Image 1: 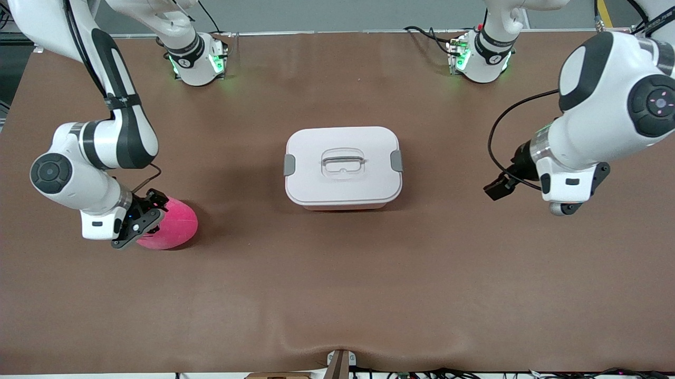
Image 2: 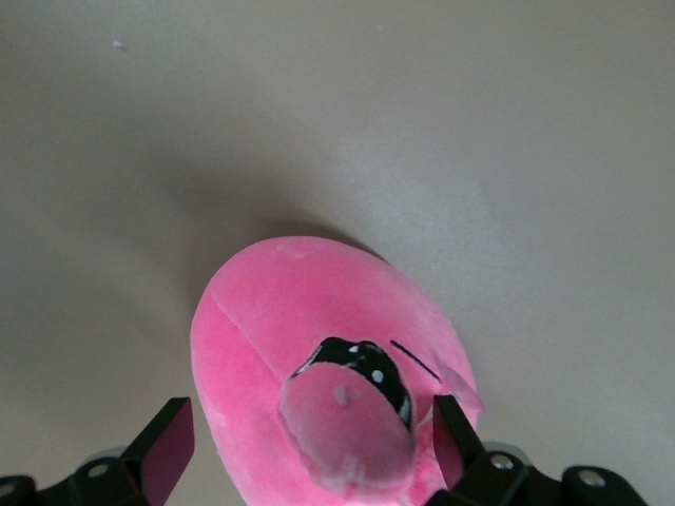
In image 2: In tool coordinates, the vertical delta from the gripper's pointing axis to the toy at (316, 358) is 0.4 inches up.
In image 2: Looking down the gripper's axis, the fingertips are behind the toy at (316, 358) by 0.9 inches.
